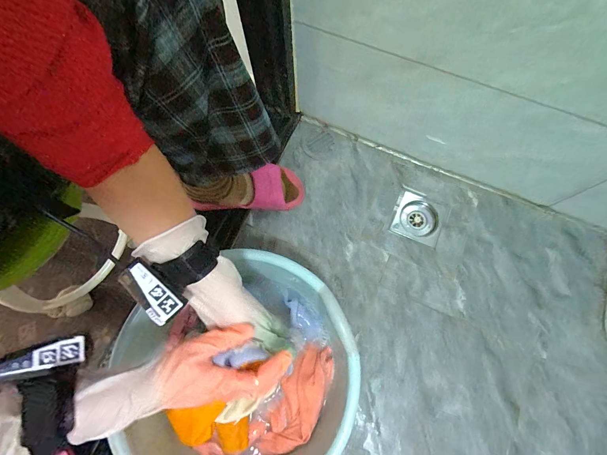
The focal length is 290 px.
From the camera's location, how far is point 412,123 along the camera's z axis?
1.828 ft

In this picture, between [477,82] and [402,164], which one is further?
[402,164]

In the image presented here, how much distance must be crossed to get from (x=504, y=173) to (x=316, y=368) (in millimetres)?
496

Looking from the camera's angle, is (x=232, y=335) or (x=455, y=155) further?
(x=455, y=155)

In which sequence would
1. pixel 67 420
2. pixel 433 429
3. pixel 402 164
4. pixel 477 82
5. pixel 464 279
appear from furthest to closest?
pixel 402 164
pixel 464 279
pixel 433 429
pixel 477 82
pixel 67 420

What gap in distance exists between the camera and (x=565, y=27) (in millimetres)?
327

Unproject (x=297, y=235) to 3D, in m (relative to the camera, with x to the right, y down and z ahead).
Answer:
(-0.012, 0.017, 0.606)

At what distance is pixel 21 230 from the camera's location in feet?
1.26

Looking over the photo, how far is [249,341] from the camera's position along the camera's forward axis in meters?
0.34

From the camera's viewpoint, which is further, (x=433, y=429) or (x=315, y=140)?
(x=315, y=140)

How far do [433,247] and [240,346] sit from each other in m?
0.44

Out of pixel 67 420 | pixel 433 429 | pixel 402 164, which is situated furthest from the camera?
pixel 402 164

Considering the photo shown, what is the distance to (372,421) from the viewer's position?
1.669 ft

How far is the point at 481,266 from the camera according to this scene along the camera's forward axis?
1.885 ft

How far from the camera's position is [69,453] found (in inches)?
17.94

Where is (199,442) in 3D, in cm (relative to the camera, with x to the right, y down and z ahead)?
(-14.8, 30.6, 42.0)

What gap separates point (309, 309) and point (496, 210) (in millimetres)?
437

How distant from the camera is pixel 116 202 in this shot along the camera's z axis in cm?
28.0

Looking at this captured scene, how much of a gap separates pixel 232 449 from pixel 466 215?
59.4 cm

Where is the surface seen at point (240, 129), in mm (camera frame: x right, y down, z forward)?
(-84, -132, 397)

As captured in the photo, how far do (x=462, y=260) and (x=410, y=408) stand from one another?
0.29 metres

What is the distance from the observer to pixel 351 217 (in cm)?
61.5

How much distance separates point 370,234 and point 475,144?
0.816 feet
